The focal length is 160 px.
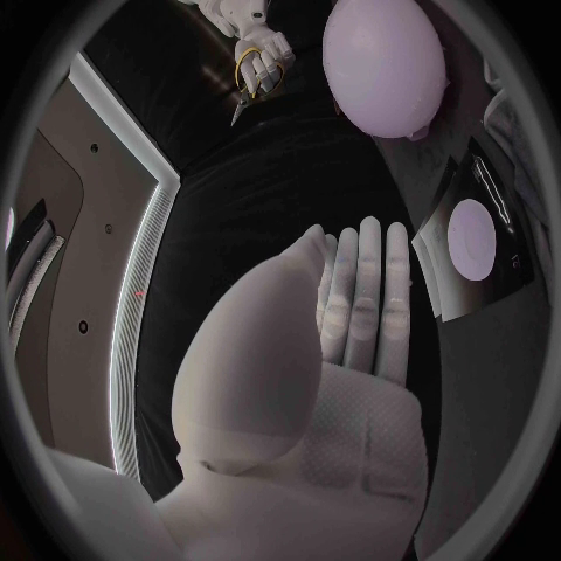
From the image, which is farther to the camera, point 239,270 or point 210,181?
point 210,181

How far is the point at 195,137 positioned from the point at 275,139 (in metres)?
0.749

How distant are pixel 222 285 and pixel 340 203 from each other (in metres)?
0.661

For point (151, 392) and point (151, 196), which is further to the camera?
point (151, 196)

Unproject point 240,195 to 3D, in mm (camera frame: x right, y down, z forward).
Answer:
(-266, -435, 937)

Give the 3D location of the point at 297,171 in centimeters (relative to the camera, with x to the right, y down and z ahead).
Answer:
(9.0, -50.0, 81.9)

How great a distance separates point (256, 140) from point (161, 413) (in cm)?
173.3

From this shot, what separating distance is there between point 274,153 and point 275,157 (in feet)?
0.128

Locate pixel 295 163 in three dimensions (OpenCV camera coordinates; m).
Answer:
(0.080, -0.562, 0.844)

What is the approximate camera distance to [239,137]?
112.4 centimetres

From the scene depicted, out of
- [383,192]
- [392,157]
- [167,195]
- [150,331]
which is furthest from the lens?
[167,195]

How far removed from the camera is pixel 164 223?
1214 millimetres

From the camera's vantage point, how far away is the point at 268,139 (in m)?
1.020

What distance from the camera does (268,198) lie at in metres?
0.837

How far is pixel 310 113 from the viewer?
942 millimetres

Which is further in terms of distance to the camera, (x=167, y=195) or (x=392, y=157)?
(x=167, y=195)

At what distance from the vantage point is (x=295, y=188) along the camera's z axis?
78.8 centimetres

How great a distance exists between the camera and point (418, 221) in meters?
0.225

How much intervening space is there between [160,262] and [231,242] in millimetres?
782

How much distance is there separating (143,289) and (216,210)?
2.725 ft

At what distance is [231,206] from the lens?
3.071 ft

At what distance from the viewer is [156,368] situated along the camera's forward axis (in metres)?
0.812

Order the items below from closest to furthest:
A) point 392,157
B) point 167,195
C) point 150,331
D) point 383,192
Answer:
1. point 392,157
2. point 383,192
3. point 150,331
4. point 167,195
